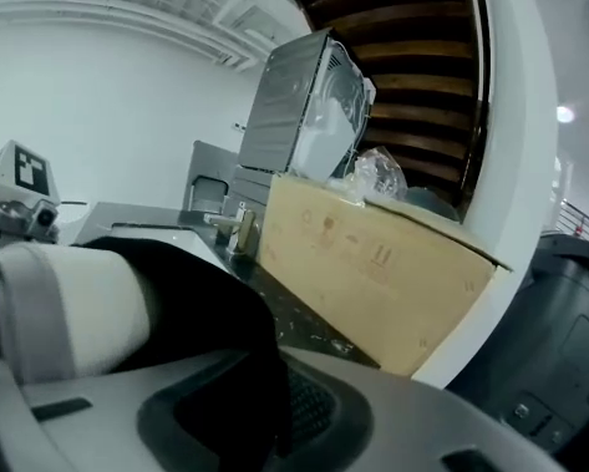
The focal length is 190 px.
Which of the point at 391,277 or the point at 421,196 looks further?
the point at 421,196

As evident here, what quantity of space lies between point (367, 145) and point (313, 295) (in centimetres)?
212.1

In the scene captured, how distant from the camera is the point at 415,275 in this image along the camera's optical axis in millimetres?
278

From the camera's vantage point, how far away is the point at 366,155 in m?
0.505

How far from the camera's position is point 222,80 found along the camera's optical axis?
194.4cm

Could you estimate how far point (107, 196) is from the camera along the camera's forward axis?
57.51 inches

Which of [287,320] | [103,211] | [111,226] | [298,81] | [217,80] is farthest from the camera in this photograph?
[217,80]

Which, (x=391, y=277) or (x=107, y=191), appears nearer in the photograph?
(x=391, y=277)

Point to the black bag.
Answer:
[197,297]

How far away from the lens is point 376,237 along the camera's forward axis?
31.7 cm

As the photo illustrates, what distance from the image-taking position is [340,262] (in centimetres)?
37.1

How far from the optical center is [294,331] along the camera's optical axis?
1.097 feet

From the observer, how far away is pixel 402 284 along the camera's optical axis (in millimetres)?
292

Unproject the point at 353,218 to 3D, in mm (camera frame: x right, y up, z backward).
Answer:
(107, 32, -345)

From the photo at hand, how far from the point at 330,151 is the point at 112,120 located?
2.251 metres

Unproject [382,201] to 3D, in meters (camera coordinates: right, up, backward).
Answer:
(0.147, 0.058, -0.306)

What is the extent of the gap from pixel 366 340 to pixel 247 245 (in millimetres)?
433
